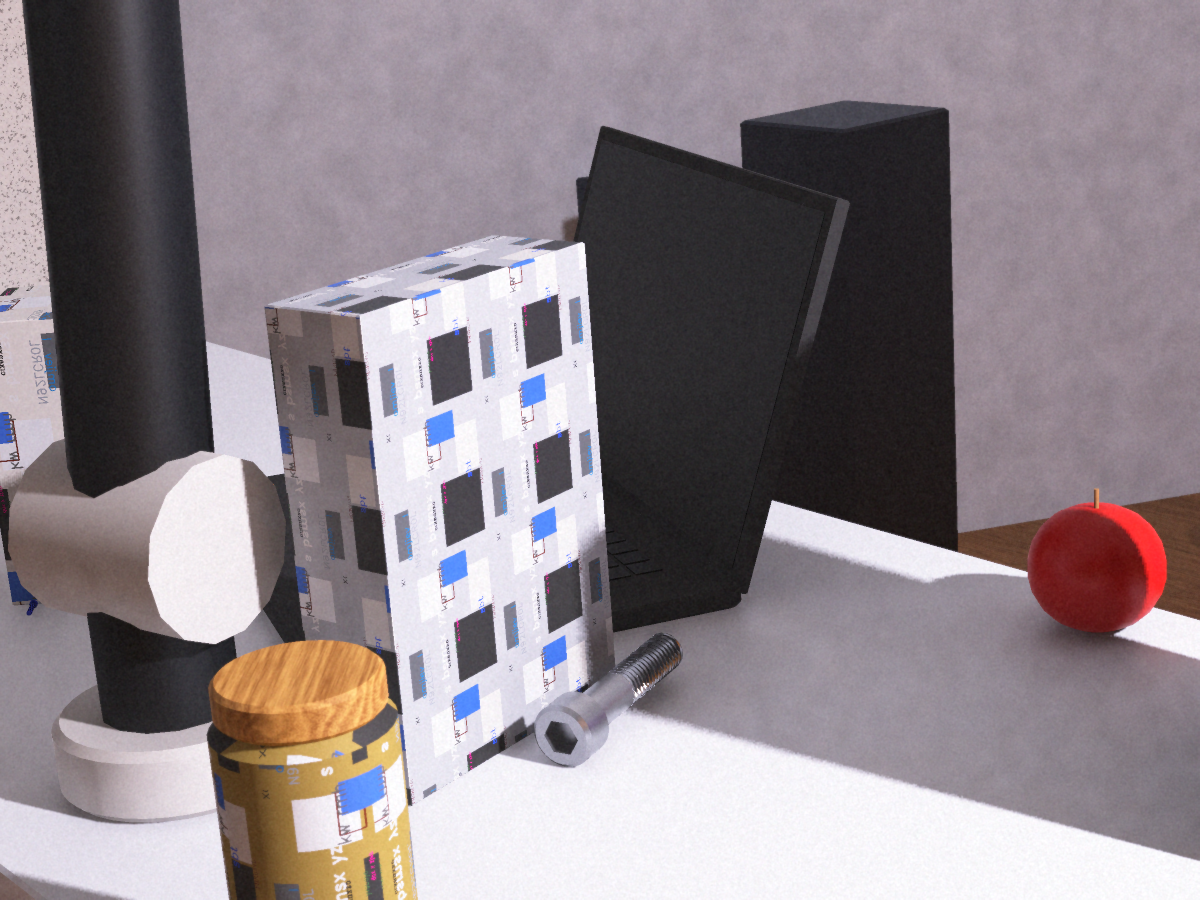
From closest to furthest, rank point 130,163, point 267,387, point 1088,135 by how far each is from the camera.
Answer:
point 130,163, point 267,387, point 1088,135

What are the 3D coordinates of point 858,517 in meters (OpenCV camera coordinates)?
(0.325, 0.085, 2.618)

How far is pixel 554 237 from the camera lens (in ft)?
11.21

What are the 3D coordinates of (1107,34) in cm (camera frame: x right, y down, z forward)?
(87.7, -71.8, 359.6)

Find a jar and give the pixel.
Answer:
[310,776]

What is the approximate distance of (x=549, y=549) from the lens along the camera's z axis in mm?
995

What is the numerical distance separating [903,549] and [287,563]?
1.185ft

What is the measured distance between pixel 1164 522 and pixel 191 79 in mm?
1873

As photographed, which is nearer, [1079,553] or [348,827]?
[348,827]

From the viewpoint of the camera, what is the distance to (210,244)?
326.6 centimetres

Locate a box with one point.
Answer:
[450,488]

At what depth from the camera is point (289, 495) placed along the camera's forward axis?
92.8 centimetres

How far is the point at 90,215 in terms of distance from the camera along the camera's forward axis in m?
0.89

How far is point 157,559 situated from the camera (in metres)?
0.90

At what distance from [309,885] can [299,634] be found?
39.3cm

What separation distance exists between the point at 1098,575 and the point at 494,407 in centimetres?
32.1

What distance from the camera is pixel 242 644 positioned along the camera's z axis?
1.14 metres

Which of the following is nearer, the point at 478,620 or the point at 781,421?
the point at 478,620

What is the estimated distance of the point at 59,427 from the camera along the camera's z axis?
1.19 m
